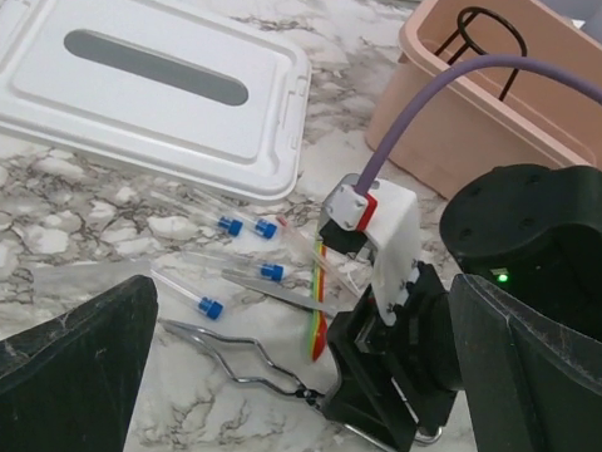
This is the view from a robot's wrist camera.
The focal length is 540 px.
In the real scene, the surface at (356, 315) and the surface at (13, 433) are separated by 0.241 m, point to point.
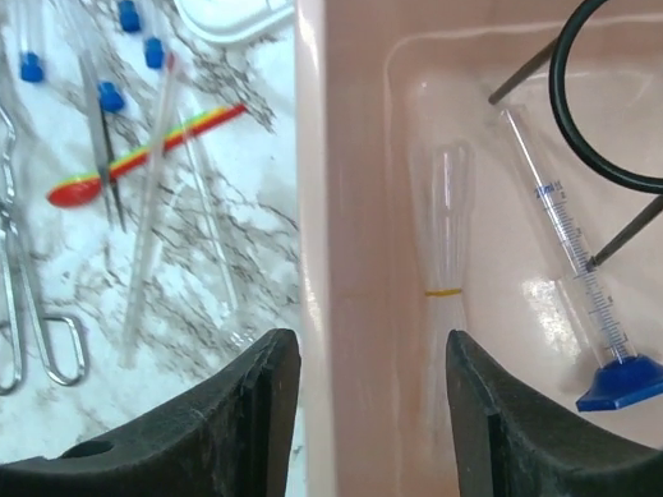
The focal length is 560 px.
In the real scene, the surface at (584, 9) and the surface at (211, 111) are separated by 0.240 m, point to point.
